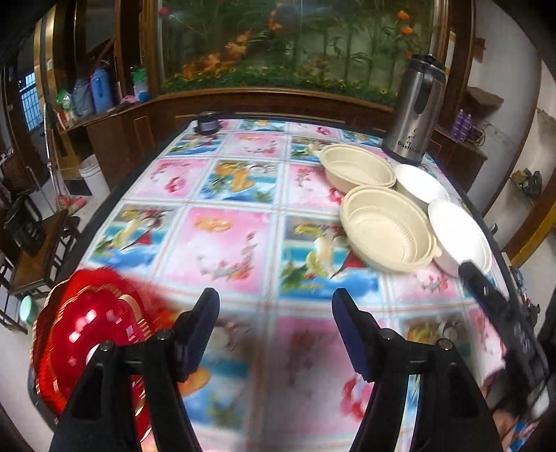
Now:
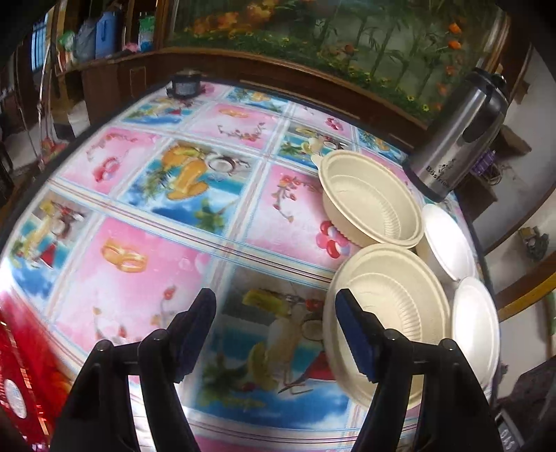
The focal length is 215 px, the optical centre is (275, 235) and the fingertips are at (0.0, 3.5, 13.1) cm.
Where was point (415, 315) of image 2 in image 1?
[406, 228]
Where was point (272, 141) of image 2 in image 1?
[284, 151]
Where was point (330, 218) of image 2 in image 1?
[334, 185]
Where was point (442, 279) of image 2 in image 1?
[418, 203]
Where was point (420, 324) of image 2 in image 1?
[412, 233]
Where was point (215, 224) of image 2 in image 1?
[267, 199]
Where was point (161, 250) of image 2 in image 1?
[238, 216]
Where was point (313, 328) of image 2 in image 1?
[340, 240]
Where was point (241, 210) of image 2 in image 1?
[279, 190]
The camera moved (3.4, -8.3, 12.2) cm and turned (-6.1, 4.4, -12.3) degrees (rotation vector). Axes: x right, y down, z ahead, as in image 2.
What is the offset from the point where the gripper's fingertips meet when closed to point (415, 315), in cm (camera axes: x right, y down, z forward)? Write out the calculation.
In image 1: (406, 228)
Lens distortion: too large to triangulate
Depth ≈ 17.4 cm
Right of the camera ≈ 14.4 cm
Down from the camera ≈ 8.2 cm
From the fingertips = (right, down, depth) - fingertips = (14.4, 8.2, 17.4) - (0.0, 3.5, 13.1) = (14.4, 4.7, 4.3) cm
Between the fingers? no
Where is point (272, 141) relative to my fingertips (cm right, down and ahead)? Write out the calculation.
In image 1: (284, 151)
Lens distortion: too large to triangulate
Depth ≈ 29.5 cm
Right of the camera ≈ -0.5 cm
Down from the camera ≈ -13.9 cm
From the fingertips = (right, down, depth) - fingertips = (-0.5, -13.9, 29.5) - (0.0, 3.5, 13.1) = (-0.5, -17.4, 16.4) cm
Between the fingers? no
